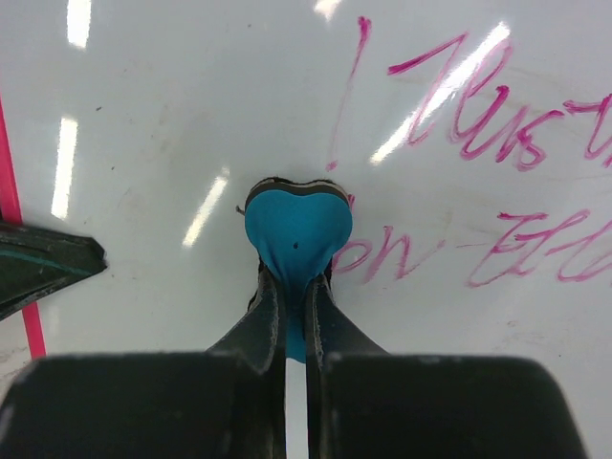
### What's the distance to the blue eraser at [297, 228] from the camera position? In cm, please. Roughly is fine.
Approximately 12 centimetres

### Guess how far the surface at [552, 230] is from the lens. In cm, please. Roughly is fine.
Approximately 17 centimetres

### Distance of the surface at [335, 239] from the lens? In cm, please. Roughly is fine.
Approximately 13 centimetres

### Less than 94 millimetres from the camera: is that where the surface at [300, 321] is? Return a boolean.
False

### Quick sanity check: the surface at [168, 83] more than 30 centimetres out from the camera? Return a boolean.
False

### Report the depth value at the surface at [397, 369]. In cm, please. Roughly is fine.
Approximately 3 centimetres

